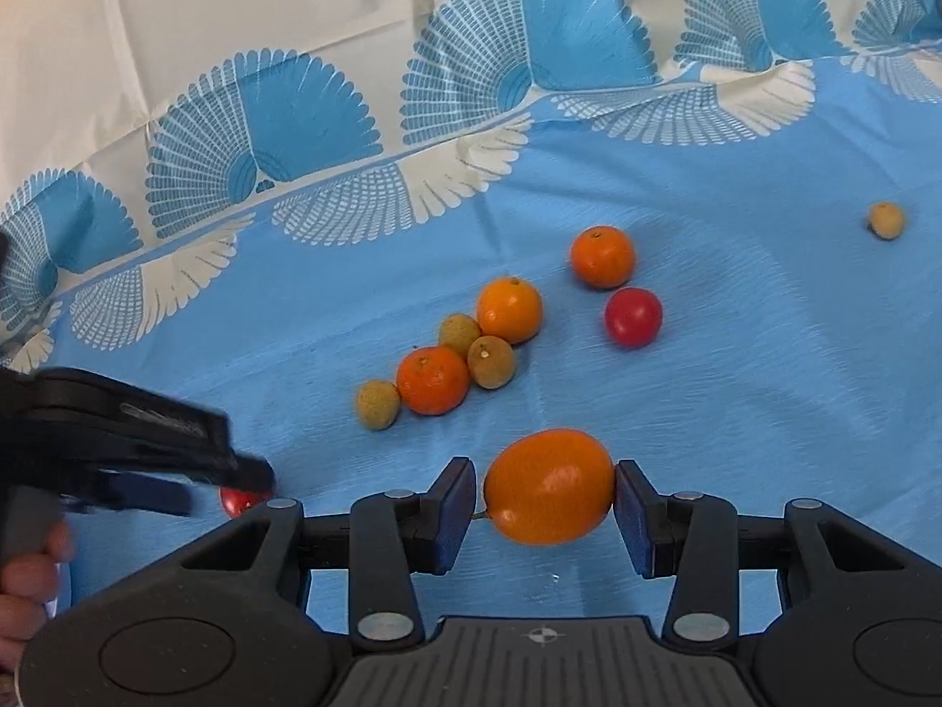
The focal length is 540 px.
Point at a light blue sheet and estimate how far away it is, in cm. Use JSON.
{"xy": [930, 383], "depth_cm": 21.6}
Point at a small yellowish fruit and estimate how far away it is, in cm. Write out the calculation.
Location: (377, 400)
Edge pixels: (377, 380), (377, 430)
Apparent size = 430 - 380 = 50 px
True size: about 2.6 cm
Depth = focal length * true size / apparent size = 540 * 2.6 / 50 = 28.1 cm
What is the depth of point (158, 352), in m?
0.369
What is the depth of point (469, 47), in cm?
46.7
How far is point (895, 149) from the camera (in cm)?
36.6
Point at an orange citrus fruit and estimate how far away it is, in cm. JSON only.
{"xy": [548, 490], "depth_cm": 12.8}
